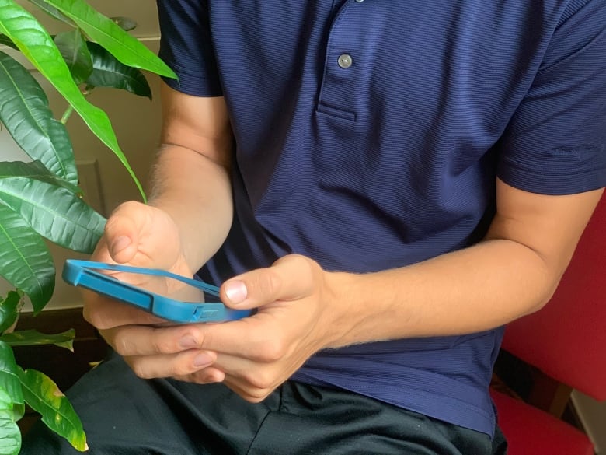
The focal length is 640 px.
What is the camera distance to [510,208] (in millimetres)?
698

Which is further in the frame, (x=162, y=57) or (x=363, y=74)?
(x=162, y=57)

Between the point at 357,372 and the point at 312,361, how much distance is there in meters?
0.05

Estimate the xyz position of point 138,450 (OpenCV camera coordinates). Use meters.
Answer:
(-0.18, 0.24, 0.68)

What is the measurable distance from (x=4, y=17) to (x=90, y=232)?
0.72ft

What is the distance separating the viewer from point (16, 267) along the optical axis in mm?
561

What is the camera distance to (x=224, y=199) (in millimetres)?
823

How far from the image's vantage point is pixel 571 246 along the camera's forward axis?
2.34ft

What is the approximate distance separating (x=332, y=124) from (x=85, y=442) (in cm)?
41

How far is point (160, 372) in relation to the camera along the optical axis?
1.81 ft

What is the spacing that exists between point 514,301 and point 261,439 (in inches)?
12.3

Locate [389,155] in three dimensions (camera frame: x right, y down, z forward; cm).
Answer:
(9, -8, 69)

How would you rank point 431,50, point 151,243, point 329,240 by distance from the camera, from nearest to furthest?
1. point 151,243
2. point 431,50
3. point 329,240

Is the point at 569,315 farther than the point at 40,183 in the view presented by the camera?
Yes

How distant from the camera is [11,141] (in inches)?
44.4

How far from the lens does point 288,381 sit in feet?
2.48

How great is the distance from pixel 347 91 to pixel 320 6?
9 centimetres

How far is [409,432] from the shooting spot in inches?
27.2

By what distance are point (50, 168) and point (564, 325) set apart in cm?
65

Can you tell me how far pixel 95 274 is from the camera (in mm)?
399

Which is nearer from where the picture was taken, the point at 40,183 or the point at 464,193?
the point at 40,183

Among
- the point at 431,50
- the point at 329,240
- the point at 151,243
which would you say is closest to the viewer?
the point at 151,243

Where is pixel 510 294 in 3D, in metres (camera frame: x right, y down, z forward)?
(0.22, 0.07, 0.69)
